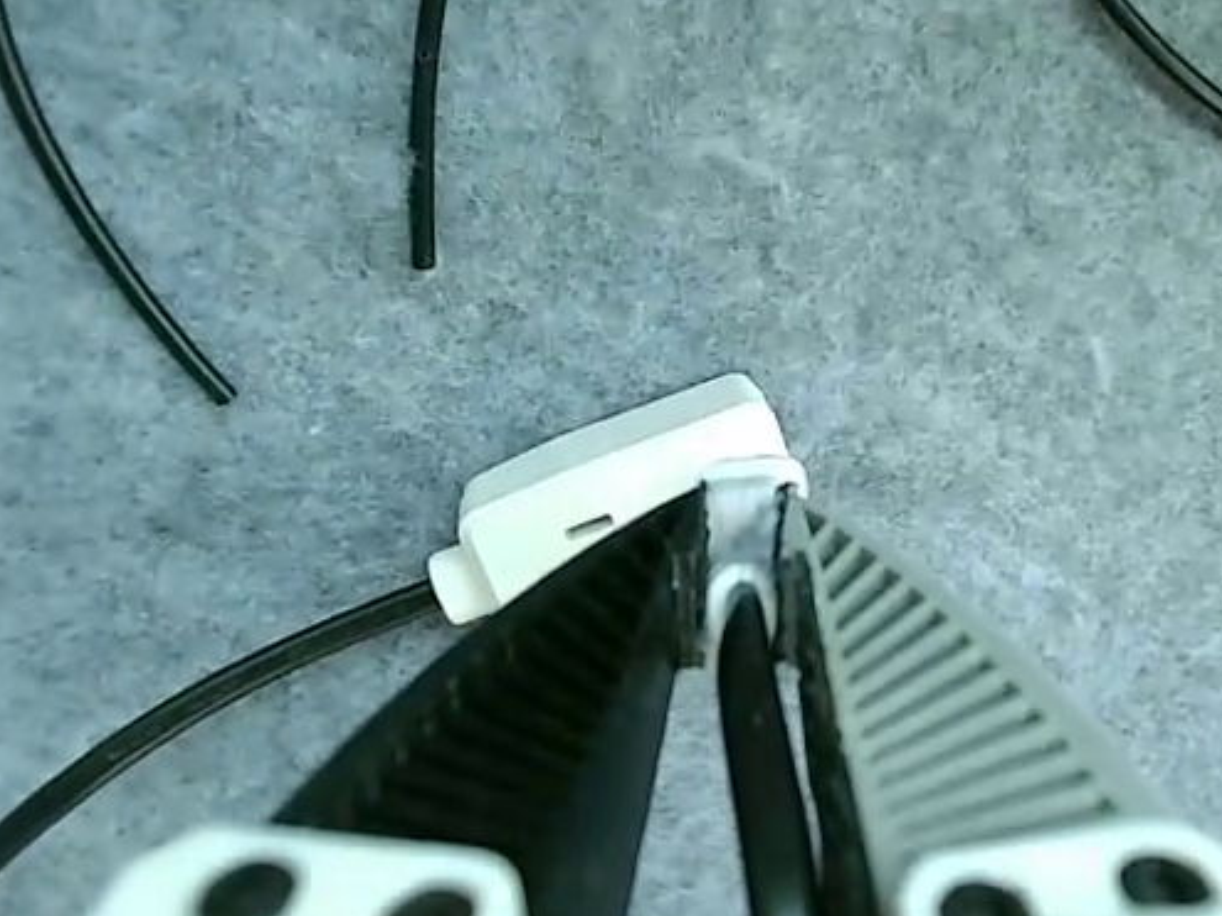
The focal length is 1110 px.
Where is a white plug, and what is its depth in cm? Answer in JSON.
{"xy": [544, 507], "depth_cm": 16.0}
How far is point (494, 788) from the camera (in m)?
0.085
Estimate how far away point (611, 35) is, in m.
0.160
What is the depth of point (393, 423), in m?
0.170
